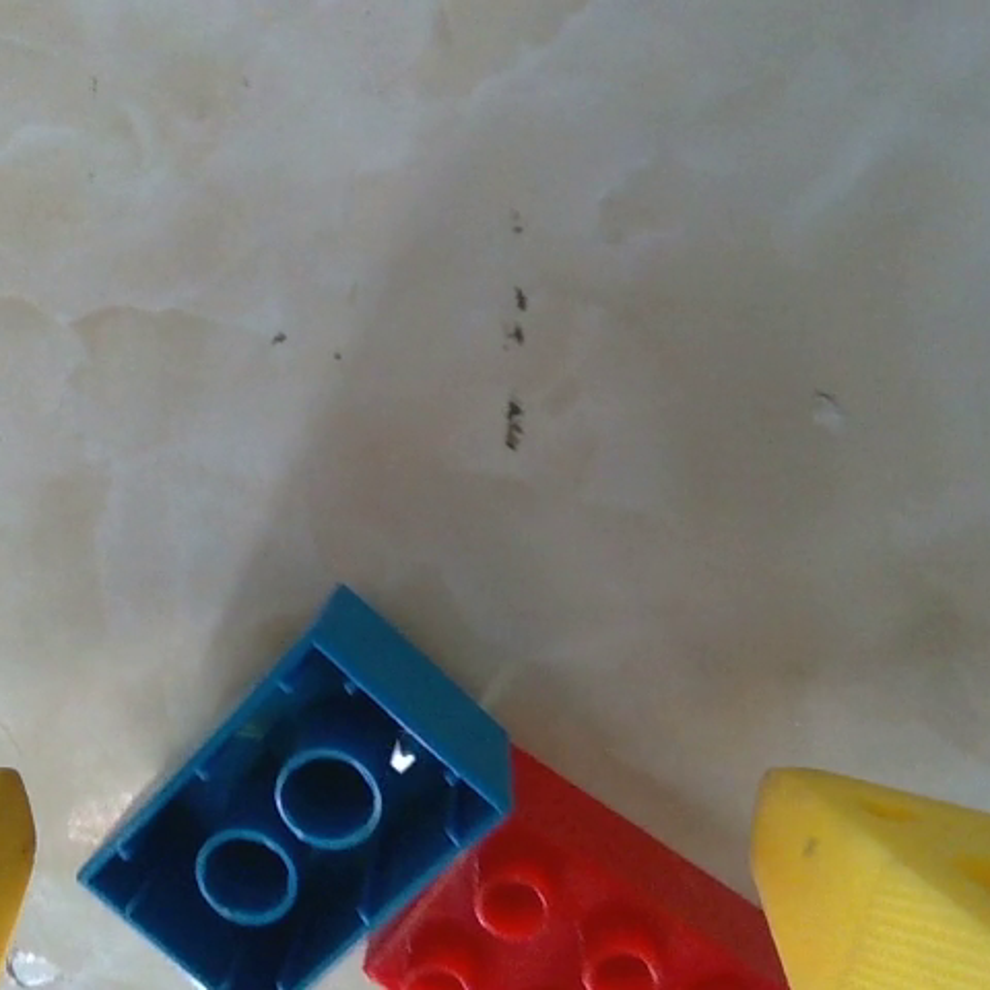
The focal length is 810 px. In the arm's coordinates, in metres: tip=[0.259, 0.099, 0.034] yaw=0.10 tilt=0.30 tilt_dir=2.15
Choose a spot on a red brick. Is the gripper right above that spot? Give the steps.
Red brick: at (574, 908)
Going straight down, the gripper lands at: (401, 778)
Gap right in the image ≈ 0.021 m
Gap up in the image ≈ -0.016 m
Image right, in the arm's axes = (cos(yaw), sin(yaw)) = (cos(0.10), sin(0.10)) = (0.995, 0.100)
Image up, in the arm's axes = (-sin(yaw), cos(yaw)) = (-0.100, 0.995)
Move = gap right × image right + gap up × image up = 0.021 × (0.995, 0.100) + (-0.016) × (-0.100, 0.995) = (0.022, -0.014) m
New position = tip + move = (0.259, 0.099) + (0.022, -0.014) = (0.281, 0.085) m
Length of the move = √(0.022² + (-0.014)²) = 0.026 m
Lined up (within 0.02 m)? 0.026 ≥ 0.02, so no
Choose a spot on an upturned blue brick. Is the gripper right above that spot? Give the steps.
Upturned blue brick: at (295, 815)
Going straight down, the gripper lands at: (401, 778)
Gap right in the image ≈ -0.012 m
Gap up in the image ≈ -0.004 m
Image right, in the arm's axes = (cos(yaw), sin(yaw)) = (cos(0.10), sin(0.10)) = (0.995, 0.100)
Image up, in the arm's axes = (-sin(yaw), cos(yaw)) = (-0.100, 0.995)
Move = gap right × image right + gap up × image up = -0.012 × (0.995, 0.100) + (-0.004) × (-0.100, 0.995) = (-0.012, -0.005) m
New position = tip + move = (0.259, 0.099) + (-0.012, -0.005) = (0.247, 0.094) m
Length of the move = √((-0.012)² + (-0.005)²) = 0.013 m
Lined up (within 0.02 m)? 0.013 < 0.02, so yes
